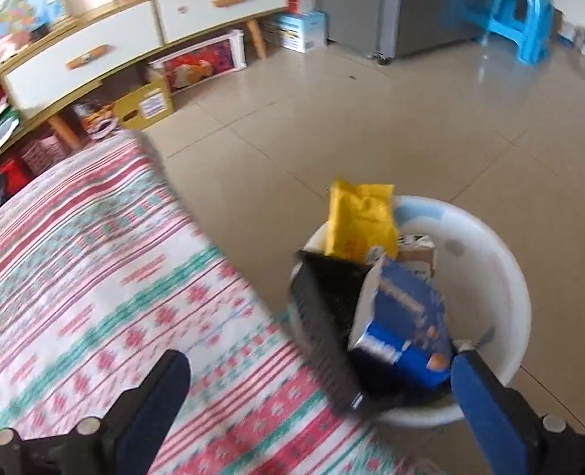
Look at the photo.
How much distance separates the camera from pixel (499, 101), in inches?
It's roughly 38.2 in from the lens.
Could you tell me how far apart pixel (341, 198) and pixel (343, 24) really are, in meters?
1.201 m or so.
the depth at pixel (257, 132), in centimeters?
About 87.3 cm from the camera.
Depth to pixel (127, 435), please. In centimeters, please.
Approximately 6.3 cm.
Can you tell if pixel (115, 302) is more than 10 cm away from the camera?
Yes
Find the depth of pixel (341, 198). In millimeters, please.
247 mm.
